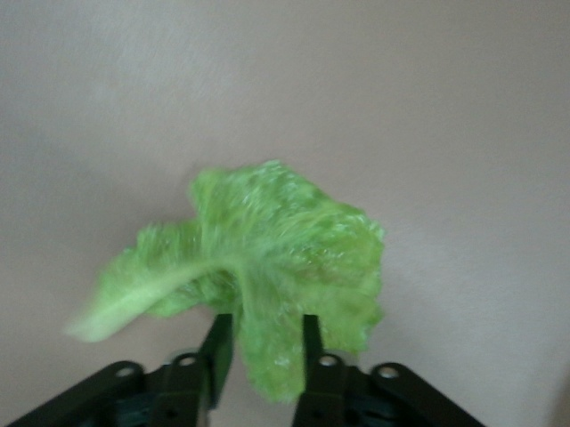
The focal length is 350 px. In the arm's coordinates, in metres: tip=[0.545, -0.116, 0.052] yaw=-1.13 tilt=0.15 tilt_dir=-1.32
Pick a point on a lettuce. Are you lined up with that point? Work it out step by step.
Lettuce: at (268, 249)
Where the gripper would land: (265, 342)
Gap right in the image ≈ 0.005 m
Gap up in the image ≈ 0.043 m
Image right, in the arm's axes = (cos(yaw), sin(yaw)) = (cos(-1.13), sin(-1.13)) = (0.427, -0.904)
Image up, in the arm's axes = (-sin(yaw), cos(yaw)) = (0.904, 0.427)
Move = gap right × image right + gap up × image up = 0.005 × (0.427, -0.904) + 0.043 × (0.904, 0.427) = (0.041, 0.014) m
New position = tip + move = (0.545, -0.116) + (0.041, 0.014) = (0.586, -0.102) m
Distance to move = √(0.041² + 0.014²) = 0.043 m
Lined up (within 0.02 m)? 0.043 ≥ 0.02, so no
